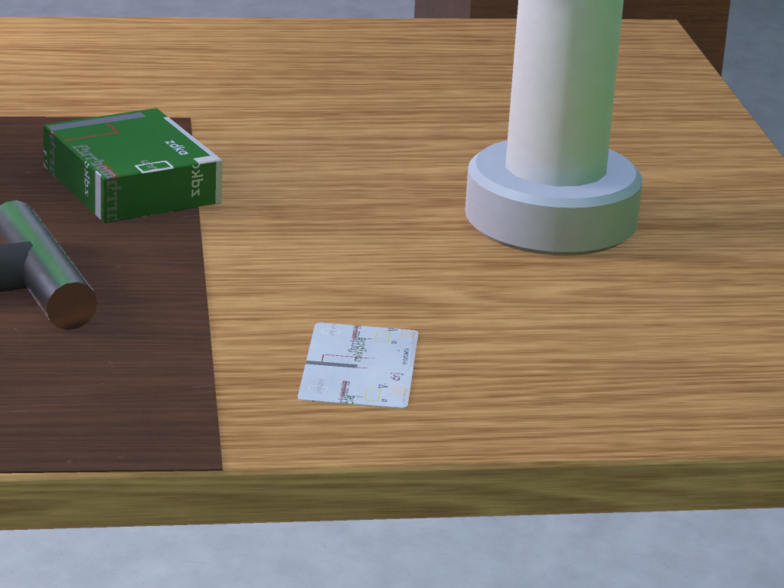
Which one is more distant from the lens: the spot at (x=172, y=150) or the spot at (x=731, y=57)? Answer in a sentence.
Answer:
Of the spot at (x=172, y=150) and the spot at (x=731, y=57), the one with the larger depth is the spot at (x=731, y=57).
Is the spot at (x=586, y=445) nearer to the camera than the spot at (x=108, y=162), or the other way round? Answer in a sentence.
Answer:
Weighing the spot at (x=108, y=162) against the spot at (x=586, y=445) for camera distance, the nearer is the spot at (x=586, y=445).
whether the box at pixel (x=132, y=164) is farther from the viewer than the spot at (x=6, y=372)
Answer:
yes
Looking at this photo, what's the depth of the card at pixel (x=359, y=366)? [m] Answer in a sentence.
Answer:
The camera is separated from the card at pixel (x=359, y=366) by 1.14 m.
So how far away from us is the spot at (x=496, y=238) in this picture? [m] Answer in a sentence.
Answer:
The spot at (x=496, y=238) has a depth from the camera of 1.28 m.
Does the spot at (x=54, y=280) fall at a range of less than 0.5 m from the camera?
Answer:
no
